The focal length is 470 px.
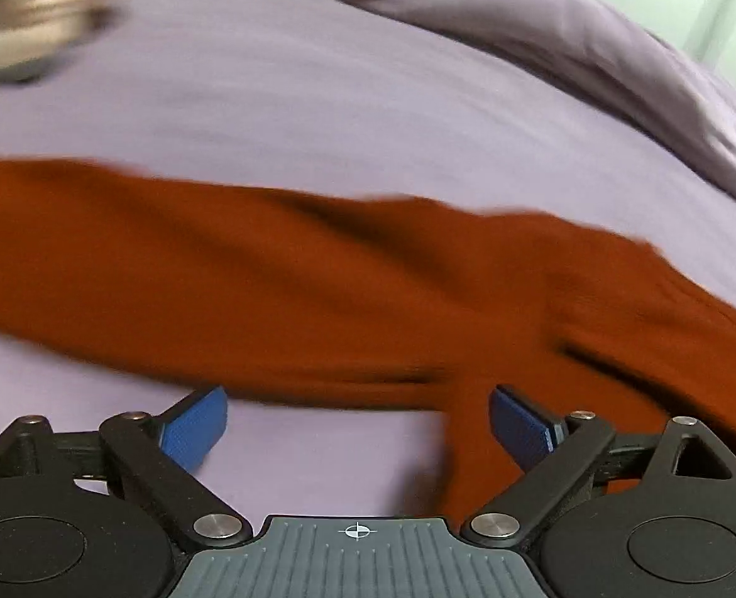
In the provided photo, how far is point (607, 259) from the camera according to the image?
1.036 ft

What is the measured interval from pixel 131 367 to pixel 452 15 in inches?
27.89

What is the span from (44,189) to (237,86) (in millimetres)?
206

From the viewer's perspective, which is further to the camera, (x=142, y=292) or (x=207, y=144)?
(x=207, y=144)

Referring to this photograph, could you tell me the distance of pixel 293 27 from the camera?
50.3 cm

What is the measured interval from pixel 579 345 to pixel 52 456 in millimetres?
246

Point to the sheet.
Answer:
(290,100)

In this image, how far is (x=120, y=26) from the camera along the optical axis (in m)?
0.402

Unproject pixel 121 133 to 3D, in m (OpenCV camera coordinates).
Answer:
(-0.168, -0.111, 0.275)

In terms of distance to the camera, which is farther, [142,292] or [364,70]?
[364,70]

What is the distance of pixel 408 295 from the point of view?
23.1cm

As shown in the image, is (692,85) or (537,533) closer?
(537,533)

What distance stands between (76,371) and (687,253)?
49.8 cm

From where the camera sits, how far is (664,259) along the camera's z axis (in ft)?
1.127

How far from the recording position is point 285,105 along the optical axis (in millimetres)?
355

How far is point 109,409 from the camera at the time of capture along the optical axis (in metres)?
0.155

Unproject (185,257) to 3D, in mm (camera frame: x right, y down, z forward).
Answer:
(-85, -19, 206)

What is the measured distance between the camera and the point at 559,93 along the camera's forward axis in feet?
2.027
